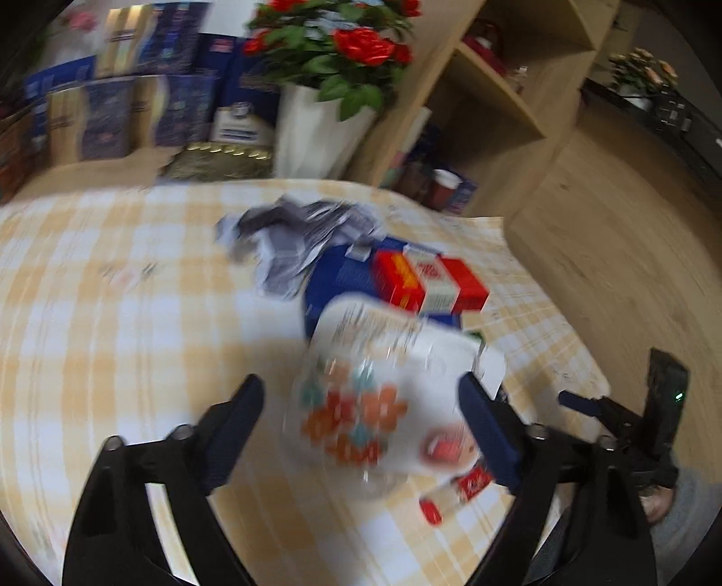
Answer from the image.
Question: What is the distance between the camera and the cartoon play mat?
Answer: no cartoon play mat visible

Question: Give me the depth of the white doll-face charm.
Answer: white doll-face charm not found

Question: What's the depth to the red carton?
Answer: 20.9 cm

